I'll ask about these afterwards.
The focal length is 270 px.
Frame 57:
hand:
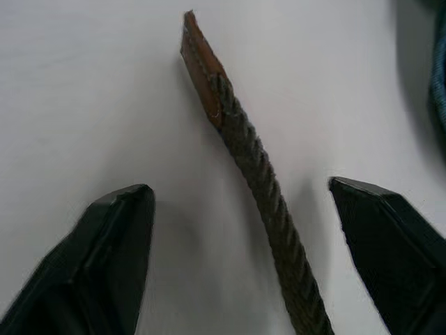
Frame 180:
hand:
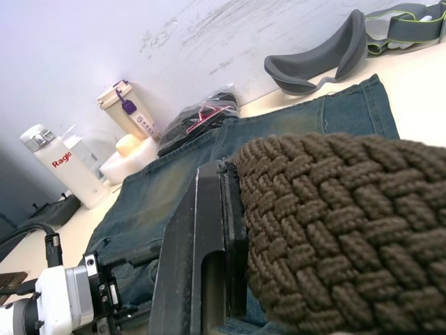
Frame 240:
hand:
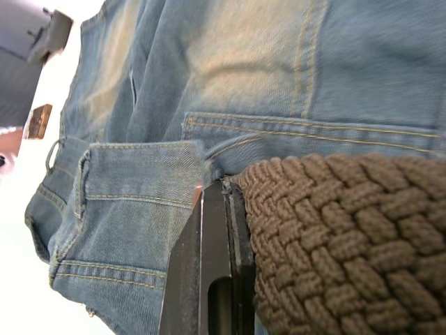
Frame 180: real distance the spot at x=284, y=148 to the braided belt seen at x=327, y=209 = 0.017m.
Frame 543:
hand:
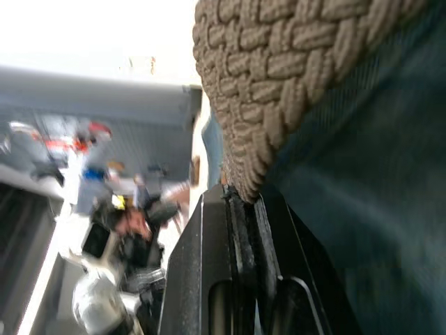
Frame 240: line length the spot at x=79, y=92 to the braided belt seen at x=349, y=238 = 0.393m.
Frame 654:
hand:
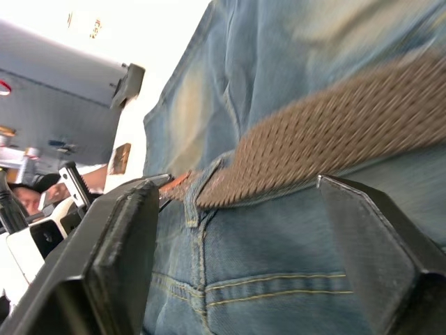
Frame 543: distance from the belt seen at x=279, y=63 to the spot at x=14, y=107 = 1.165m.
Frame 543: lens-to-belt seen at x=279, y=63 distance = 0.060m.
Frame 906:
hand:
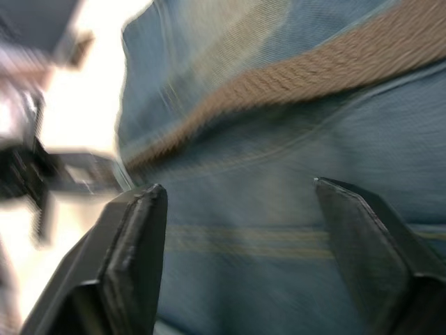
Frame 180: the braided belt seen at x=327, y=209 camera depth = 0.058m.
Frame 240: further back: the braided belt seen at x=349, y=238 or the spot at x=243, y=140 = The spot at x=243, y=140.
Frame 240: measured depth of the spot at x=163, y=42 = 0.202m.
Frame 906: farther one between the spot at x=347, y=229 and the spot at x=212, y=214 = The spot at x=212, y=214.
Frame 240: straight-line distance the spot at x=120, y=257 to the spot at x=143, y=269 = 0.019m.
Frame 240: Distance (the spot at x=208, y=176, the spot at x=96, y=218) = 0.087m.
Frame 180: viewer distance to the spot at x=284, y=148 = 0.066m.
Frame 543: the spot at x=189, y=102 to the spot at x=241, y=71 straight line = 0.775m.
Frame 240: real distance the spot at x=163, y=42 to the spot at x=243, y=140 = 0.118m.
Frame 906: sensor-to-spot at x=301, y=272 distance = 0.101m.
